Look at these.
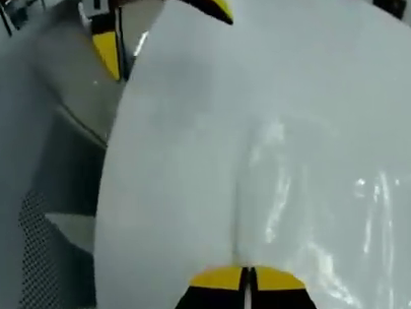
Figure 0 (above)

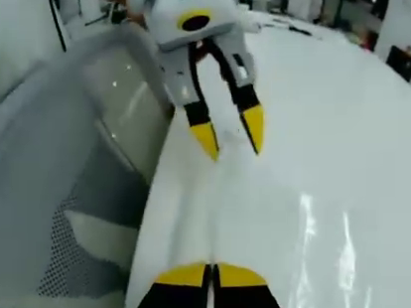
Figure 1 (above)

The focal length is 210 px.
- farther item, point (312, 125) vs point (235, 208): Point (312, 125)
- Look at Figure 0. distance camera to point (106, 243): 15.0 cm
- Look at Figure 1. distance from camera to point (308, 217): 21.4 cm
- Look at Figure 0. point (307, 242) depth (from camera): 13.1 cm
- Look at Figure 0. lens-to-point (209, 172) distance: 17.4 cm
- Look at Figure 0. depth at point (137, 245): 14.7 cm
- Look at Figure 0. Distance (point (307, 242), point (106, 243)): 15.5 cm
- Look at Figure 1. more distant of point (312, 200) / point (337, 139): Point (337, 139)
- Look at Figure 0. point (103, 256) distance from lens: 14.4 cm
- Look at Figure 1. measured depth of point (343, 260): 17.6 cm
